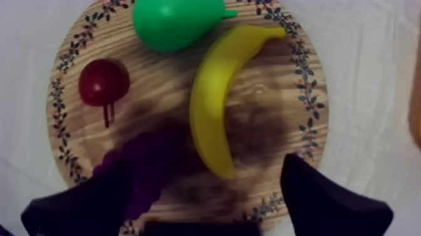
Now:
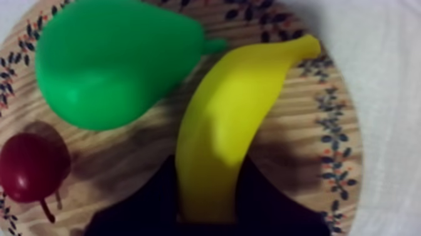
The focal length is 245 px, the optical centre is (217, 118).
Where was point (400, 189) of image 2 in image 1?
[366, 126]
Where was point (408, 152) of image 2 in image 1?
[369, 97]
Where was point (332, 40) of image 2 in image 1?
[302, 15]
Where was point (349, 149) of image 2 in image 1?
[315, 80]
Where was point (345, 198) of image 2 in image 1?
[317, 117]
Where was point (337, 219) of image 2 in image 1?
[313, 134]
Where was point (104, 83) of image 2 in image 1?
[176, 18]
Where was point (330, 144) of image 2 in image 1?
[301, 75]
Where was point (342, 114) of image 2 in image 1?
[308, 57]
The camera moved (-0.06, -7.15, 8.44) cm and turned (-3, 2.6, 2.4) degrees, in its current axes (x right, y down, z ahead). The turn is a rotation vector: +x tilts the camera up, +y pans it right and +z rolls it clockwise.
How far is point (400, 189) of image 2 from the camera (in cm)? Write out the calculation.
Same point in image 1: (366, 126)
Lens distortion: too large to triangulate
Depth by eye ≈ 16.1 cm
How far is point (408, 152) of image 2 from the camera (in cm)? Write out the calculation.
Same point in image 1: (369, 97)
Lens distortion: too large to triangulate
Depth by eye ≈ 15.6 cm
